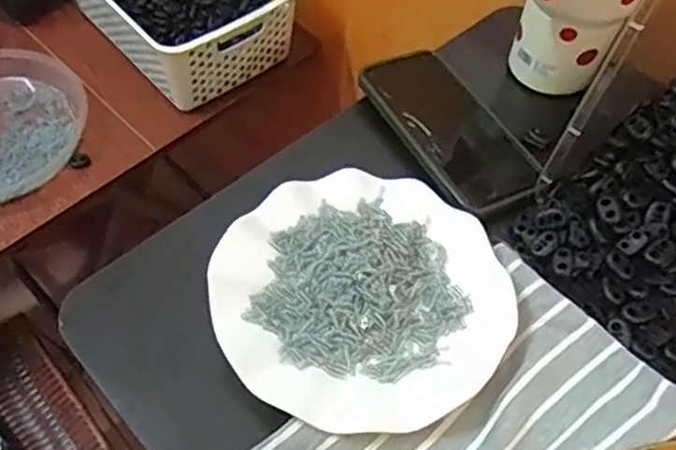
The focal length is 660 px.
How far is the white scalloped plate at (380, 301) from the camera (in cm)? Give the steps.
Opposite edges: (208, 305), (518, 305)
Actual size ≈ 19.9 cm
Size in the image = 518 - 208 = 310 px
Depth = focal length * actual size / size in the image = 660 * 19.9 / 310 = 42.4 cm
